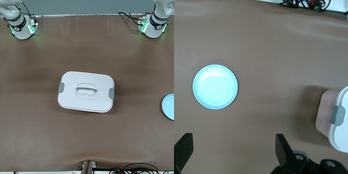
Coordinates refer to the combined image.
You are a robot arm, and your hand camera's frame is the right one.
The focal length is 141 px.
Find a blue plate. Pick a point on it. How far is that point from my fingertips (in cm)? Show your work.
Where the fingertips would meet: pixel (234, 141), depth: about 16.4 cm
Blue plate: pixel (215, 86), depth: about 59.2 cm
Ahead = object depth - fingertip depth = 59.2 - 16.4 = 42.8 cm
Right of the fingertips: about -10.3 cm
Down from the fingertips: about -7.0 cm
Straight-line distance = sqrt(ahead^2 + right^2 + down^2) = sqrt(42.8^2 + (-10.3)^2 + (-7.0)^2) = 44.6 cm
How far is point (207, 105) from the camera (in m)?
0.59
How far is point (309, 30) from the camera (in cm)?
61.3
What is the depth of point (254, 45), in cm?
60.2
